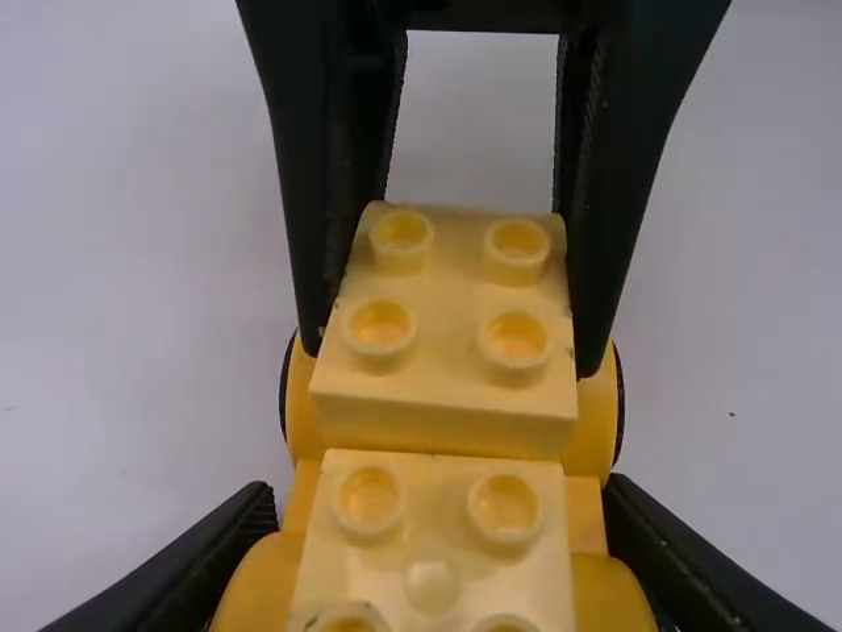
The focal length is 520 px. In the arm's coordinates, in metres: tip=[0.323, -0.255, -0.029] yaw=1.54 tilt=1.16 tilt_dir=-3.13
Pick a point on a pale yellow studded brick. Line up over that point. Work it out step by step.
Pale yellow studded brick: pixel (428, 540)
Spot straight below the gripper: (434, 507)
Error right in the image ≈ 0.001 m
Error up in the image ≈ -0.015 m
Image right, in the arm's axes = (cos(yaw), sin(yaw)) = (cos(1.54), sin(1.54)) = (0.031, 1.000)
Image up, in the arm's axes = (-sin(yaw), cos(yaw)) = (-1.000, 0.031)
Move = error right × image right + error up × image up = 0.001 × (0.031, 1.000) + (-0.015) × (-1.000, 0.031) = (0.015, 0.001) m
Target = tip + move = (0.323, -0.255) + (0.015, 0.001) = (0.338, -0.254) m
Length of the move = √(0.015² + 0.001²) = 0.015 m
Lined up before moving (within 0.02 m)? 0.015 < 0.02, so yes
